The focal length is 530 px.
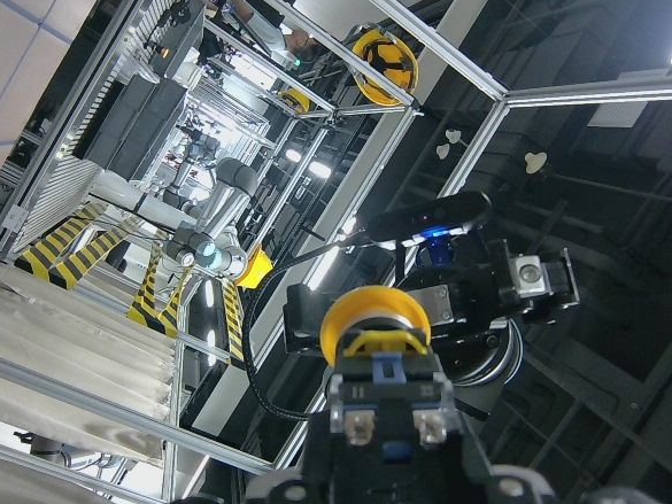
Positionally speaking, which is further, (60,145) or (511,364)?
(60,145)

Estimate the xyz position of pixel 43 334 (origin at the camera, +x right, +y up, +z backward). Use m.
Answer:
(-1.294, -0.366, -2.372)

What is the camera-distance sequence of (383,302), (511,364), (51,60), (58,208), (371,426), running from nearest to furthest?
(371,426) → (383,302) → (511,364) → (51,60) → (58,208)

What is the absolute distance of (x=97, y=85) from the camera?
5.554ft

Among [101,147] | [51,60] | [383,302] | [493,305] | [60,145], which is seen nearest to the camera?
[383,302]

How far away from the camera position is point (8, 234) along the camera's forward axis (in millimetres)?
1752

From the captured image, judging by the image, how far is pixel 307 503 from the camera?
10.9 centimetres

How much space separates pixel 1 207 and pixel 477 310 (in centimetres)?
191.2

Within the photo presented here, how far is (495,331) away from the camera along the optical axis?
28.2 centimetres

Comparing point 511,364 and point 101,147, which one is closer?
point 511,364

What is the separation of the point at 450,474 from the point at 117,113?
2.04 m

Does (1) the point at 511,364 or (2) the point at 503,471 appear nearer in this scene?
(2) the point at 503,471

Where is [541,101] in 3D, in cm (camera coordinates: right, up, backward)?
(52.0, 38.1, -133.0)

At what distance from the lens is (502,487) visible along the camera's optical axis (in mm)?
112

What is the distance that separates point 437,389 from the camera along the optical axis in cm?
15.3

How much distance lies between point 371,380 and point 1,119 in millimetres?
1089

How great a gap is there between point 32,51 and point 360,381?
40.88 inches

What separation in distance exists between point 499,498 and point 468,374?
196 millimetres

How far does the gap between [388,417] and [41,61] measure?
3.715 feet

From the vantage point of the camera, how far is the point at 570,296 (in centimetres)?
22.6

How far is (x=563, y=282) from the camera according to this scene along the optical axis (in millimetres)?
225

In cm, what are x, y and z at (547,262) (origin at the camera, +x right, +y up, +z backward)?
(9.3, -0.5, -23.1)

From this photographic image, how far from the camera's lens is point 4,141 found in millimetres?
1084
